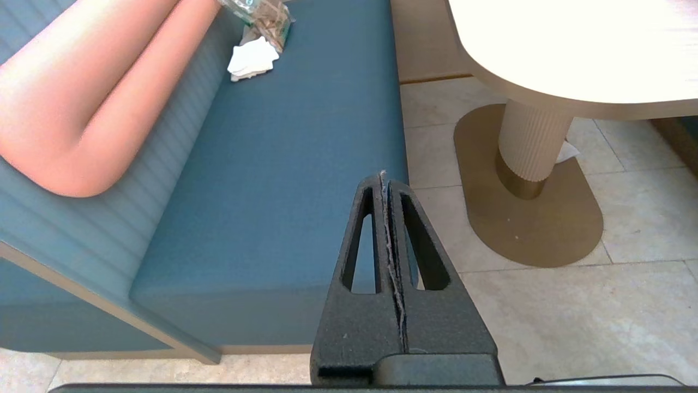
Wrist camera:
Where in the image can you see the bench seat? (283,180)
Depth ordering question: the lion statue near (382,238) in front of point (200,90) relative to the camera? Not in view
